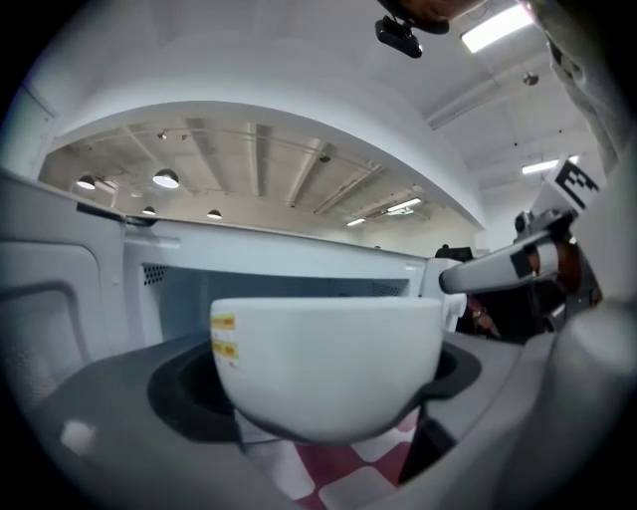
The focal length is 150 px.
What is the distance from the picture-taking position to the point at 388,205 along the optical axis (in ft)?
17.322

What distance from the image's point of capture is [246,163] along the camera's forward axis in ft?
12.863

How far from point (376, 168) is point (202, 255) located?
4064 mm

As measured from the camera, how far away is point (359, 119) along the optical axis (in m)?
1.262

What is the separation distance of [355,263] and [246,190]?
270.56 inches

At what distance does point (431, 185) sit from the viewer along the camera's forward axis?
1793 millimetres

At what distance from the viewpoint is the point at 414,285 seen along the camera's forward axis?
0.188 m

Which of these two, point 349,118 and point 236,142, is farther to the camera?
point 236,142

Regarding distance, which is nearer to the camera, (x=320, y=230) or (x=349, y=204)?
(x=349, y=204)

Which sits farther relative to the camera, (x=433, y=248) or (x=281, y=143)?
(x=433, y=248)

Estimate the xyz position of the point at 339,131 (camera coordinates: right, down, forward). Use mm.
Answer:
(181, -1170, 1187)

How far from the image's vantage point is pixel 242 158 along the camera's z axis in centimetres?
367.3

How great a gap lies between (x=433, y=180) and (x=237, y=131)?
3.554 meters

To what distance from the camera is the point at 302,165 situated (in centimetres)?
406.6

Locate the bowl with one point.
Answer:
(325,364)

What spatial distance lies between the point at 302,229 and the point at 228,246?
267.67 inches

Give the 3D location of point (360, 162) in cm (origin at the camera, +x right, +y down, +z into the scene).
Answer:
(98.5, -227.7, 330.3)

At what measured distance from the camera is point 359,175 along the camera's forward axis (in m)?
3.966
